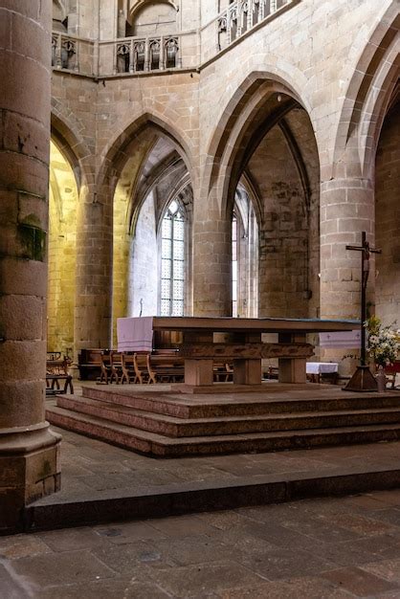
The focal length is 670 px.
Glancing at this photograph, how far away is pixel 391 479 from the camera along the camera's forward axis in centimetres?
491

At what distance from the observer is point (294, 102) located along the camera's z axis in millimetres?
15047

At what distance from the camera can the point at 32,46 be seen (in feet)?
13.3

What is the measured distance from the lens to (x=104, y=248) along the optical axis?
16.3 meters

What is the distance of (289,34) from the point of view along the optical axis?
12617 millimetres

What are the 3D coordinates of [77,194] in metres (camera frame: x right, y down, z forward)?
(-3.07, -2.64, 16.84)

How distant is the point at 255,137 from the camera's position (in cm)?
1542

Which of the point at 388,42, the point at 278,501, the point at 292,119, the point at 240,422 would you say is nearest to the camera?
the point at 278,501

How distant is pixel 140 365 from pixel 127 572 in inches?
380

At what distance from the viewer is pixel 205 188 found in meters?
15.2

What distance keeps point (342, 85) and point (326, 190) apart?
5.78 ft

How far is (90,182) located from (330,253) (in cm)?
735

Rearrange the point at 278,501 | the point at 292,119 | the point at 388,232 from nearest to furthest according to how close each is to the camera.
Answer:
the point at 278,501
the point at 388,232
the point at 292,119

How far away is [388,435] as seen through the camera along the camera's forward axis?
665 cm

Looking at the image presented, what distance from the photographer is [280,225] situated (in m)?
19.4

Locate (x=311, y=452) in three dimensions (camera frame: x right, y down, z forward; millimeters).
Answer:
(988, 1353, 5926)

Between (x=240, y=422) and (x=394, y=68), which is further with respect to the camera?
(x=394, y=68)

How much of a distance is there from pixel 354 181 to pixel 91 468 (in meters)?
7.67

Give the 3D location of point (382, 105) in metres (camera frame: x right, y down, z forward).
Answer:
(3.02, -3.22, 11.09)

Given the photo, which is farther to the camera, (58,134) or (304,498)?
(58,134)

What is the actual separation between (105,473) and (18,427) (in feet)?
3.74

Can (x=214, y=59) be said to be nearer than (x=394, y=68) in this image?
No

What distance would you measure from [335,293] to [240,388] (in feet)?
12.7
